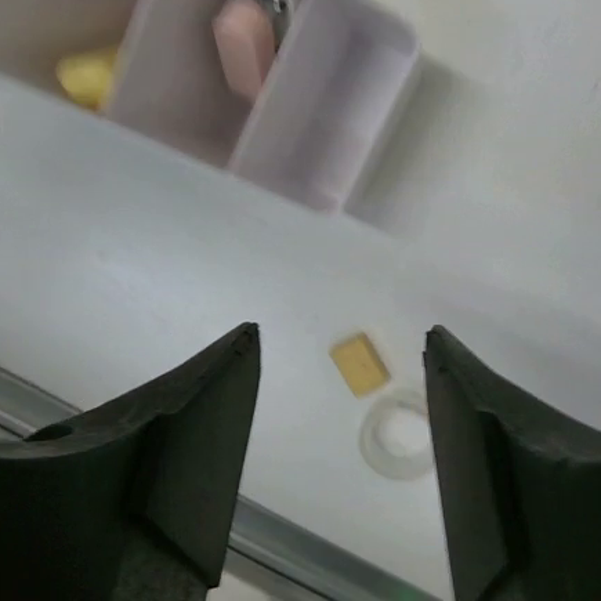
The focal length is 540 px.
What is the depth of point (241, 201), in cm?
33.0
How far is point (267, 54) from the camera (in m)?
0.246
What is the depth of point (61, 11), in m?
0.224
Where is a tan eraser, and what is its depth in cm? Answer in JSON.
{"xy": [243, 28], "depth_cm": 23.0}
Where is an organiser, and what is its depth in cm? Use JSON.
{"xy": [0, 6], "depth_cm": 20.2}
